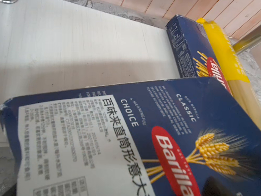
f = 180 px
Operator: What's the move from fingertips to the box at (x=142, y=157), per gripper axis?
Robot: Right: 14 mm / up: 9 mm / forward: 11 mm.
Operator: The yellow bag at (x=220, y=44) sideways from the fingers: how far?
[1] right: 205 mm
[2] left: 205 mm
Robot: [1]
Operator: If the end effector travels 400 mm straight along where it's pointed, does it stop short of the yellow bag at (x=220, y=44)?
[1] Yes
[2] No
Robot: [2]
